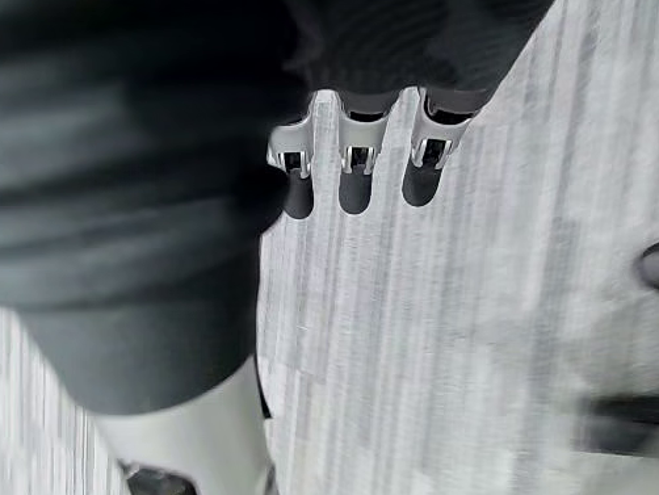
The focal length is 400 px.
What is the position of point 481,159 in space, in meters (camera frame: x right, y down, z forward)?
(0.228, -0.131, 0.592)

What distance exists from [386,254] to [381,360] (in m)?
0.192

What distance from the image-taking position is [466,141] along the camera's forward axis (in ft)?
1.976

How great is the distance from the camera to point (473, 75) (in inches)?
3.43

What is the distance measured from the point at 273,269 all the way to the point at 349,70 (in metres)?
0.779

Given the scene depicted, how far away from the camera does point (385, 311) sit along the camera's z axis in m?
0.698

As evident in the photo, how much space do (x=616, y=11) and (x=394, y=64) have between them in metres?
0.604

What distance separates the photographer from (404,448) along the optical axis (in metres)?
0.699

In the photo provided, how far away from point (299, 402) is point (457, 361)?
1.169ft

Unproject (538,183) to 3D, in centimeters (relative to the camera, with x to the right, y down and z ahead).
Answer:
(29.4, -9.0, 55.5)

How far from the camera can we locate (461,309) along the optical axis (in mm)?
625

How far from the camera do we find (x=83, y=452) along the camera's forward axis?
1.400 m

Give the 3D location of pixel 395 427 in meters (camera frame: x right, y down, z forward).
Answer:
(0.119, 0.319, 0.706)

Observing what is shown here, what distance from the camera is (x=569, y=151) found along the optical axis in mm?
533

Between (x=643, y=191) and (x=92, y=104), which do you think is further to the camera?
(x=643, y=191)

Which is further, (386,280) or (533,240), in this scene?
(386,280)

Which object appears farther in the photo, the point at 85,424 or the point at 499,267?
the point at 85,424

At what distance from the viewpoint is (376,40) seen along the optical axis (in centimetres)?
7.0

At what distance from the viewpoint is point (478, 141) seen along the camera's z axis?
592 mm

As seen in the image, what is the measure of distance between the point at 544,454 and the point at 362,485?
1.113 ft

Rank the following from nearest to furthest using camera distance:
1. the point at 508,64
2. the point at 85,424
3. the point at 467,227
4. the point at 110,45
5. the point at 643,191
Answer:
the point at 110,45, the point at 508,64, the point at 643,191, the point at 467,227, the point at 85,424

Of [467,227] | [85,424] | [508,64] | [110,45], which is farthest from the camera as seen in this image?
[85,424]

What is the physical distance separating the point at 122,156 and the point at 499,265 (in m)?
0.612
